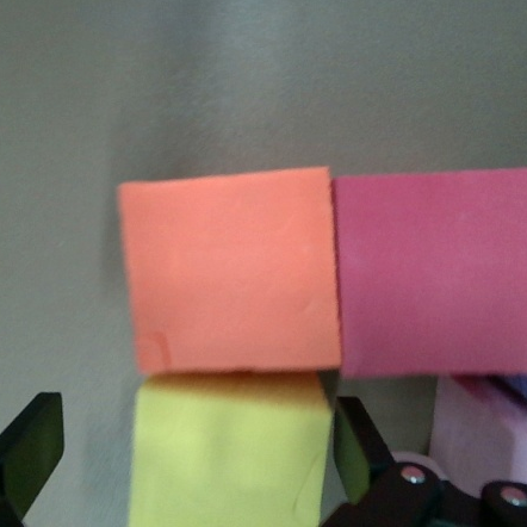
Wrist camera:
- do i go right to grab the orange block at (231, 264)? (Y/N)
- Y
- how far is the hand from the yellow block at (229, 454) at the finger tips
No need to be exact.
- roughly 0.03 m
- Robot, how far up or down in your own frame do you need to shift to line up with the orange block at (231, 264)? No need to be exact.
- Approximately 0.06 m up.
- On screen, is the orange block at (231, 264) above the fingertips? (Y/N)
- Y.
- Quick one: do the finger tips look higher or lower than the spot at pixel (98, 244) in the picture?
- The finger tips are lower in the picture.
